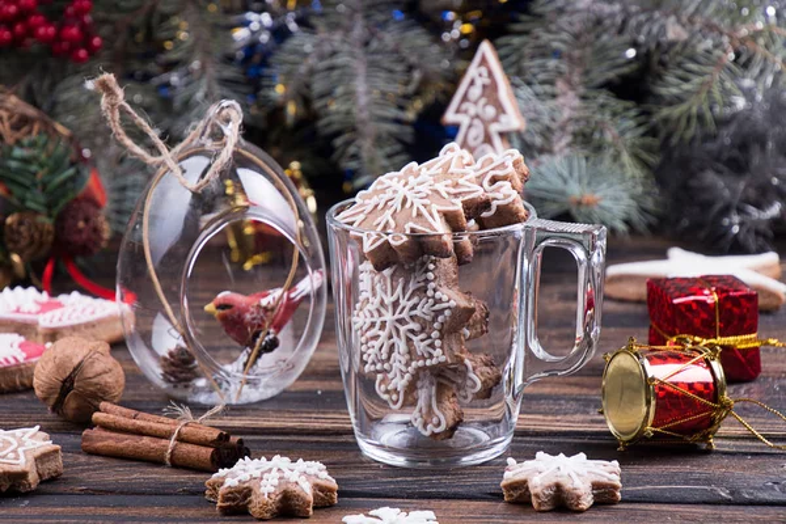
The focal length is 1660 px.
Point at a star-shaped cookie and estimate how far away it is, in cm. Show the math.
Position in the image: (273, 487)
Edge pixels: (207, 489), (337, 486)
Size in the image = √((337 - 207)² + (489 - 486)²) = 130 px
Real size ≈ 4.7 cm
Depth = focal length · real size / size in the image = 1660 · 4.7 / 130 = 60.0 cm
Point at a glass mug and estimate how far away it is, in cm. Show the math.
Position in the image: (501, 342)
Edge pixels: (351, 418), (605, 235)
Size in the image = √((605 - 351)² + (418 - 235)²) = 313 px
Real size ≈ 12.1 cm
Depth = focal length · real size / size in the image = 1660 · 12.1 / 313 = 64.2 cm
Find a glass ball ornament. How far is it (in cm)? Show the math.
Position in the image: (222, 280)
Edge pixels: (222, 144), (224, 401)
Size in the image = √((224 - 222)² + (401 - 144)²) = 257 px
Real size ≈ 11.1 cm
Depth = focal length · real size / size in the image = 1660 · 11.1 / 257 = 71.7 cm
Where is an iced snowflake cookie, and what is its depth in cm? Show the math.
Position in the image: (413, 214)
Edge pixels: (358, 235), (480, 186)
Size in the image = √((480 - 358)² + (235 - 186)²) = 131 px
Real size ≈ 4.9 cm
Depth = focal length · real size / size in the image = 1660 · 4.9 / 131 = 62.1 cm
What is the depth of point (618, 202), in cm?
95.8
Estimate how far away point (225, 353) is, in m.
0.73
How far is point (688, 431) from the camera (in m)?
0.65
